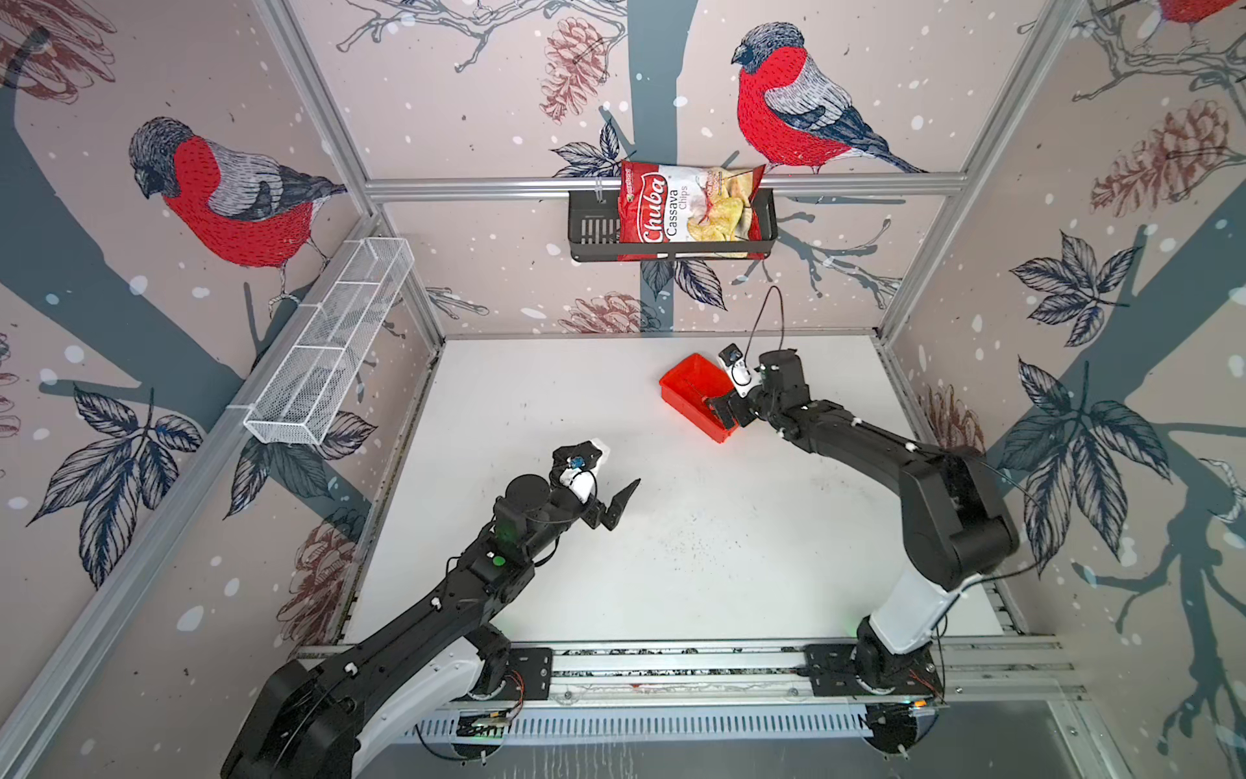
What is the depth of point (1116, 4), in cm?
66.0
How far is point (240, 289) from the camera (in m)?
0.687
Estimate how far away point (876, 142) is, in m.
0.912
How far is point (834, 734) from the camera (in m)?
0.701
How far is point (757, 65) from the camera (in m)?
0.820
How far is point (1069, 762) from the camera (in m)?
0.687
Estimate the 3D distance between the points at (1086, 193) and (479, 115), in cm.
99.0
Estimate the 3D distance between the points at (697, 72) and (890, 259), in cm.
61.3
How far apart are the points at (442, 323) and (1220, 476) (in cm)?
140.2
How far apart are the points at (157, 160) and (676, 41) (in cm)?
74.4
